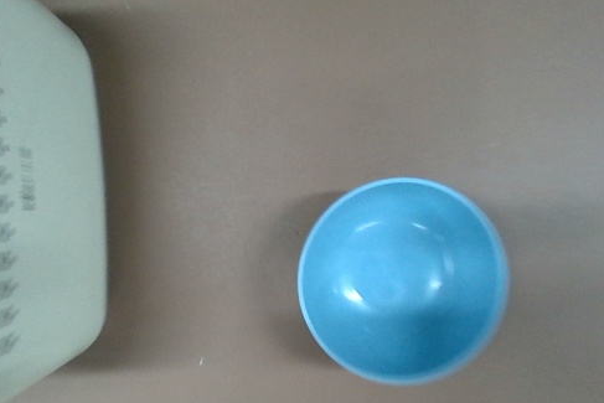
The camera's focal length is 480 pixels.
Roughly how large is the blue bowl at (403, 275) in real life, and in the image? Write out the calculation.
True size ≈ 13.7 cm
Edges: (298, 281), (507, 281)
Size in the image = 507 − 298 = 209 px
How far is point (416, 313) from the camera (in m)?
0.352
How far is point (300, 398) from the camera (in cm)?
37.5
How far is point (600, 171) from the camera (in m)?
0.358
